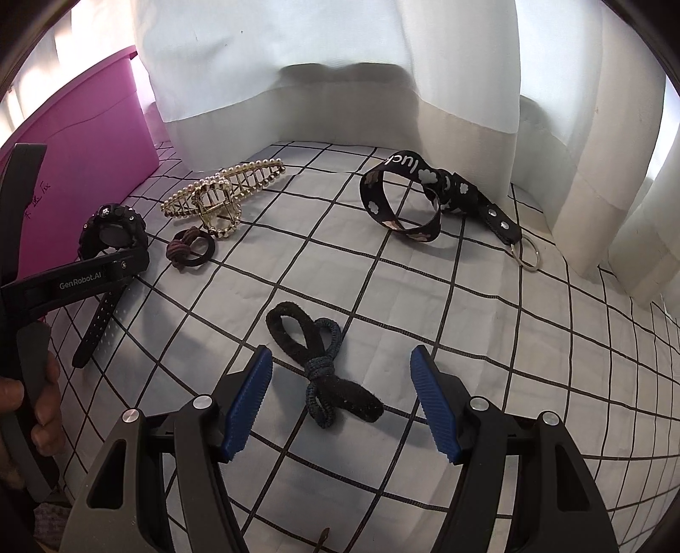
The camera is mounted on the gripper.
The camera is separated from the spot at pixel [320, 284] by 14.9cm.
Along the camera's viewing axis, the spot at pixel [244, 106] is 19.4cm out.
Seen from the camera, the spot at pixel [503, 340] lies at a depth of 12.2cm.
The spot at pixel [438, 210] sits 14.2cm from the camera.
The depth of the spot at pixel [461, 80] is 10.7cm.
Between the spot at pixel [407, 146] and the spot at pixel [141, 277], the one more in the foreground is the spot at pixel [141, 277].
